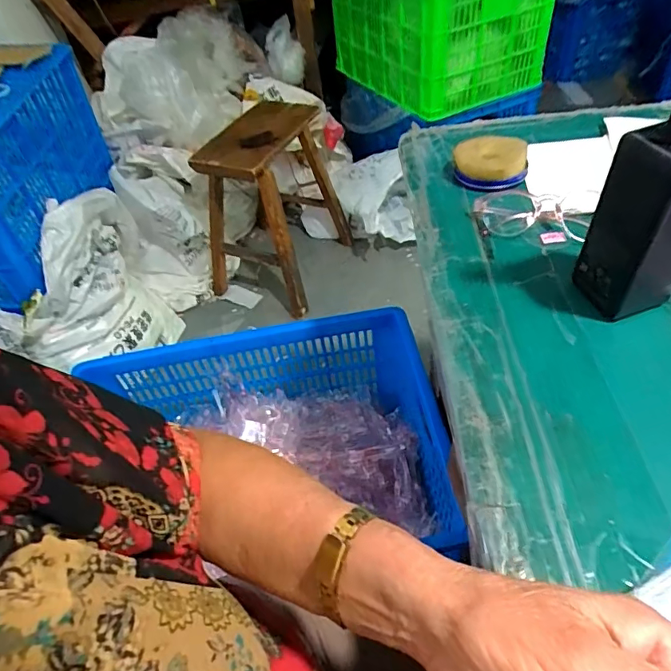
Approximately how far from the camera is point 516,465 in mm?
300

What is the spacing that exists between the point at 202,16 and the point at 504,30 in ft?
2.93

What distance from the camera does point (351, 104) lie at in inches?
65.57

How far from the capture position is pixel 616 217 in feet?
1.11

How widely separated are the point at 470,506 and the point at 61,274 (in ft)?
3.60

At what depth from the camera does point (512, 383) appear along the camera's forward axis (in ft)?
1.12

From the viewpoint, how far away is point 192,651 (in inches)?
9.37

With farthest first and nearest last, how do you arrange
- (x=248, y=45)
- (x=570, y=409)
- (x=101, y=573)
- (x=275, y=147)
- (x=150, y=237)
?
(x=248, y=45)
(x=150, y=237)
(x=275, y=147)
(x=570, y=409)
(x=101, y=573)

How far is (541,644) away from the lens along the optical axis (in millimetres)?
174

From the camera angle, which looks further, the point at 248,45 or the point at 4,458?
the point at 248,45

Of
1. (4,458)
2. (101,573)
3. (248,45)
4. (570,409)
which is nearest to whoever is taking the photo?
(4,458)

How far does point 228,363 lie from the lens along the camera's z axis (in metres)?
0.96

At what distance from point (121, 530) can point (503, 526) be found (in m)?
0.21

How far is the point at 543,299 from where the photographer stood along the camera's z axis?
1.285 feet

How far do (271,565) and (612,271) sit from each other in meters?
0.31

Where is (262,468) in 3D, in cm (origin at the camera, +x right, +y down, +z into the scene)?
(-4.7, 8.5, 31.1)

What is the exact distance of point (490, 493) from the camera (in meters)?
0.29

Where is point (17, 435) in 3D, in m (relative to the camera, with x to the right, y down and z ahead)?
(-0.132, 0.042, 0.201)

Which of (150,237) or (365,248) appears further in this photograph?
(365,248)

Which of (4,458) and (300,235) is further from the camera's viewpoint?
(300,235)

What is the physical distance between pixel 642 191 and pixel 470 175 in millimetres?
204

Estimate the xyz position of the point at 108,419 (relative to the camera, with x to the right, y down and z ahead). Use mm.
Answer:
(-125, 46, 267)

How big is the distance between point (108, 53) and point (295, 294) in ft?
3.11
